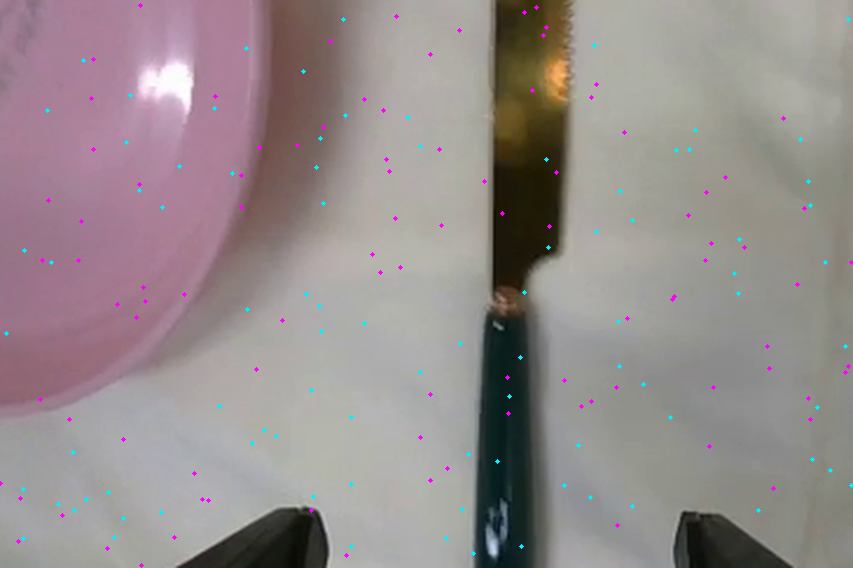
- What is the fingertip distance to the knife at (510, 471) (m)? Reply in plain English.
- The distance from the fingertips to the knife at (510, 471) is 0.067 meters.
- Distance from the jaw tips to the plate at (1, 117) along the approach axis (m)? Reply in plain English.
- Along the gripper's pointing direction, the plate at (1, 117) lies ahead of the fingertips by 0.115 meters.
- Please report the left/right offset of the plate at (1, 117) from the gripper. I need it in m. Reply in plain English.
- The lateral move that lines the hand up with the plate at (1, 117) is 0.124 meters left.
